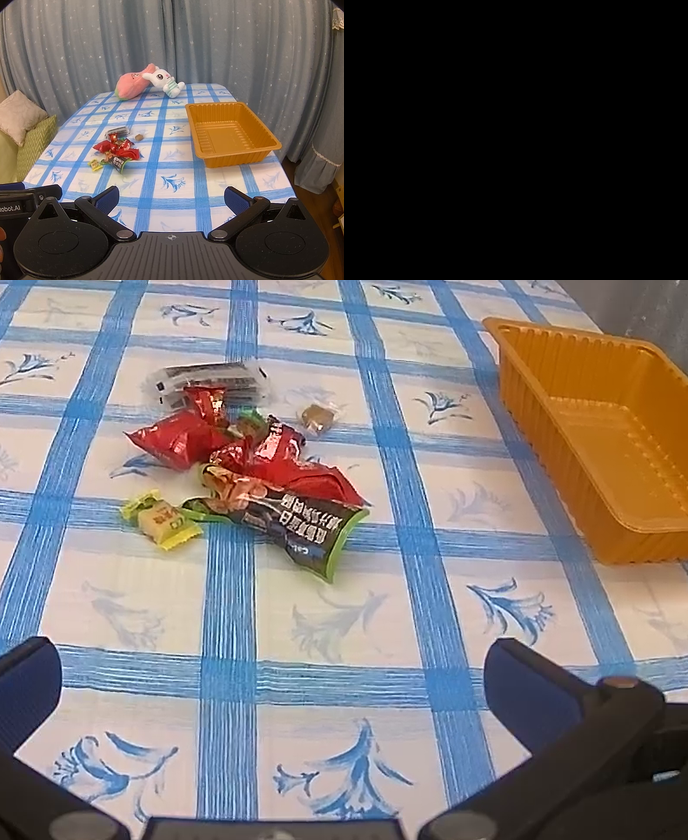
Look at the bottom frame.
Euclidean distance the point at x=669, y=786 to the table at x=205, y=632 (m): 0.294
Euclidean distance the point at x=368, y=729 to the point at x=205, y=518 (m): 0.164
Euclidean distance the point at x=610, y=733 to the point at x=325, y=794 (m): 0.229
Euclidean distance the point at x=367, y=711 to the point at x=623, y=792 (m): 0.264
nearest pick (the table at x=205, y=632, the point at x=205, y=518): table at x=205, y=632
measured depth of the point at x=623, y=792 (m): 0.068
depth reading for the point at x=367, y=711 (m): 0.326
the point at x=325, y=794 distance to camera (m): 0.291
